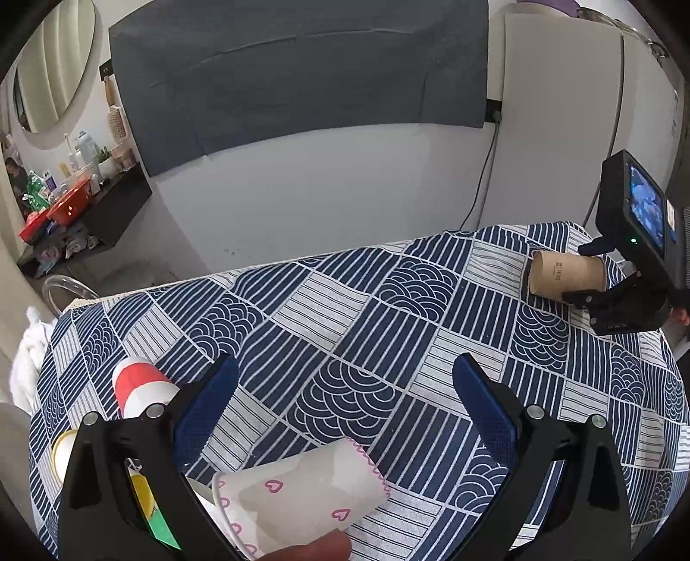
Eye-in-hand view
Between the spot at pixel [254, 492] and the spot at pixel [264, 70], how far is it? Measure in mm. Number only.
812
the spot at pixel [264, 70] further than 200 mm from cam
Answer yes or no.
Yes
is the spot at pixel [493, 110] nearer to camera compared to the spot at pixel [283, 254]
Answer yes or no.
Yes
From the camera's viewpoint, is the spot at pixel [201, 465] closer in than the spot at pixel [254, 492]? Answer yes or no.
No
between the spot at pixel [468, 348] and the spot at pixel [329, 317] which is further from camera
spot at pixel [329, 317]
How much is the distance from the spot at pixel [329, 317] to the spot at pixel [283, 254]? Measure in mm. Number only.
814
